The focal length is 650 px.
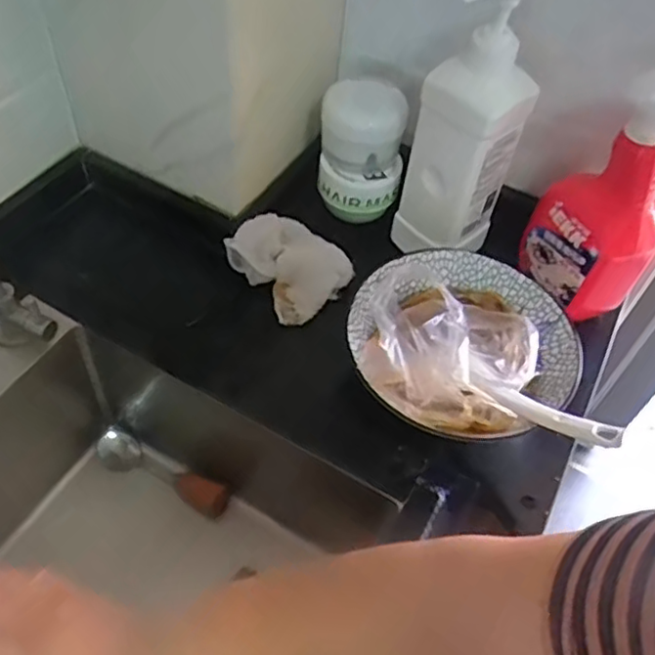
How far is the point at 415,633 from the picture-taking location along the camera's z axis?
1.082 ft

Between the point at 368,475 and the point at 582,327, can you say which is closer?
the point at 368,475

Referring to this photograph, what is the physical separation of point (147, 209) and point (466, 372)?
1.284ft

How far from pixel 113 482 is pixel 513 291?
46.7cm

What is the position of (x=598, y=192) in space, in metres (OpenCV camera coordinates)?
(0.230, -0.115, 0.552)

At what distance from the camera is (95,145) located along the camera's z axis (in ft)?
2.286

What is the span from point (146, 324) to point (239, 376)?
0.364ft

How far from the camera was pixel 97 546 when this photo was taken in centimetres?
66.2

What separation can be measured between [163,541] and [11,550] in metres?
0.150

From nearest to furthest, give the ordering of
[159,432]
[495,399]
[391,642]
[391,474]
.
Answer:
[391,642], [495,399], [391,474], [159,432]

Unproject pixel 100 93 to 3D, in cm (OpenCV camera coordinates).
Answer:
(-22.4, -23.1, 64.3)

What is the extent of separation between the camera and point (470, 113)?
21.55 inches

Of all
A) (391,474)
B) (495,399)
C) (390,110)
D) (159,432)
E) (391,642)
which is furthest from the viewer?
(159,432)

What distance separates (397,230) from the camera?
690mm

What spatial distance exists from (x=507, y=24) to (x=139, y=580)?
607 mm

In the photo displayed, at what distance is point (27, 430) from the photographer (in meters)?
0.737

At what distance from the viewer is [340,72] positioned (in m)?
0.710

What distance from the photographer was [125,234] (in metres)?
0.687

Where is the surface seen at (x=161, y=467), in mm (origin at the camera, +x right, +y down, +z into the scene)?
(-183, 155, 720)

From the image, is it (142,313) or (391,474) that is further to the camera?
(142,313)

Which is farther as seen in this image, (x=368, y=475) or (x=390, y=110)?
(x=390, y=110)

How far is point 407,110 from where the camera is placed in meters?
0.654

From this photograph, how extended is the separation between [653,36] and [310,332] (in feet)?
1.429
